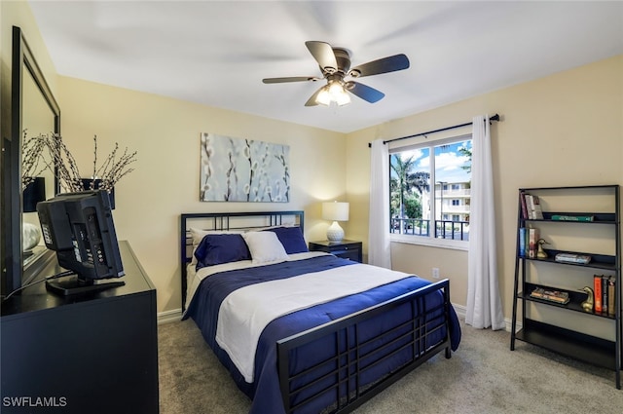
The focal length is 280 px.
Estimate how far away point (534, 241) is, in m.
2.611
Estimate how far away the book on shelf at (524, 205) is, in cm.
264.5
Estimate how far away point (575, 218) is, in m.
2.400
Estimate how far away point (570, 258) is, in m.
2.387
